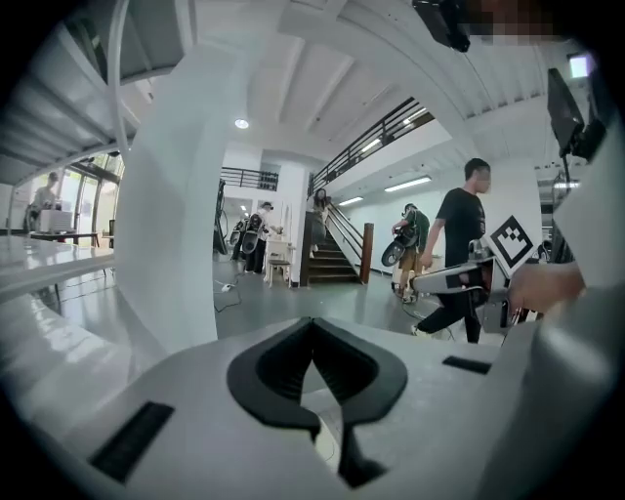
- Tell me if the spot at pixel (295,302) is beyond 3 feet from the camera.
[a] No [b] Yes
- [b] Yes
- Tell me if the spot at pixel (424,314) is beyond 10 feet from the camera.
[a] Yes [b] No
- [b] No
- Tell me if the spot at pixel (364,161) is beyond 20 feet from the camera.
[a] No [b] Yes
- [a] No
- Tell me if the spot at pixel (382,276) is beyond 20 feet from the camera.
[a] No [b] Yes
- [a] No
